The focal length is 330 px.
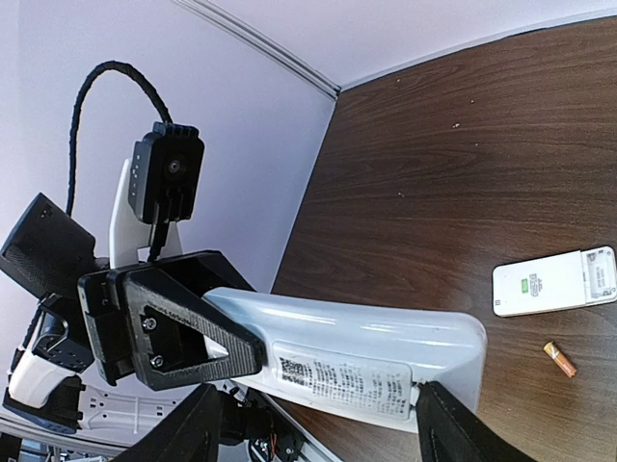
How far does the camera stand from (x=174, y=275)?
17.3 centimetres

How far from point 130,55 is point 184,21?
0.150 meters

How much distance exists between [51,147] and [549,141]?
0.796 m

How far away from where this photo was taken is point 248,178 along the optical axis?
707 mm

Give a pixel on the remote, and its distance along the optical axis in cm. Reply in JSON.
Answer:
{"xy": [358, 351], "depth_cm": 10.4}

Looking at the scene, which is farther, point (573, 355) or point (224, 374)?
point (573, 355)

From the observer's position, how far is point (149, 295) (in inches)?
5.49

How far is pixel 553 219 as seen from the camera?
0.295m

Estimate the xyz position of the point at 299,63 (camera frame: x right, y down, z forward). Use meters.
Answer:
(-0.034, -0.414, 0.745)

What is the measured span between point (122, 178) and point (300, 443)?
480 mm

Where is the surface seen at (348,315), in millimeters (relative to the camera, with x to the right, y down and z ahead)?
(12, 30, 111)

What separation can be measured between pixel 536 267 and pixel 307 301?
0.918ft

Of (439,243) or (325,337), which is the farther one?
(439,243)

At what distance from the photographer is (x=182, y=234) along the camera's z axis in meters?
0.629

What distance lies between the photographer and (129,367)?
0.515 ft

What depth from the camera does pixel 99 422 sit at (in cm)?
34.6

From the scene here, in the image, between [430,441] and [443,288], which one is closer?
[430,441]

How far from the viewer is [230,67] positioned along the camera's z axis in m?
0.669
